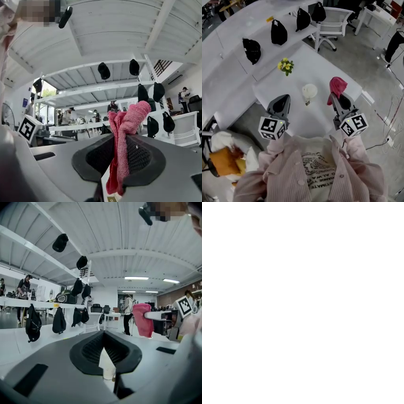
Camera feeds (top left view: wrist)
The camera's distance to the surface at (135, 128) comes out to 0.091 m.
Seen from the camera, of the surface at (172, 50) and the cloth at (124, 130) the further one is the surface at (172, 50).
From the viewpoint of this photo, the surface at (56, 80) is 1.339 m away.
